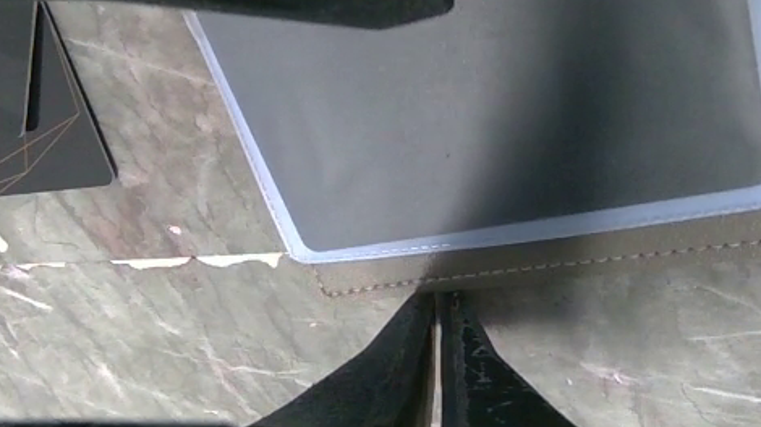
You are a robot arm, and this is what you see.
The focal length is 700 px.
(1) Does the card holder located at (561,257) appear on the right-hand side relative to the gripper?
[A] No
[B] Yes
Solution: B
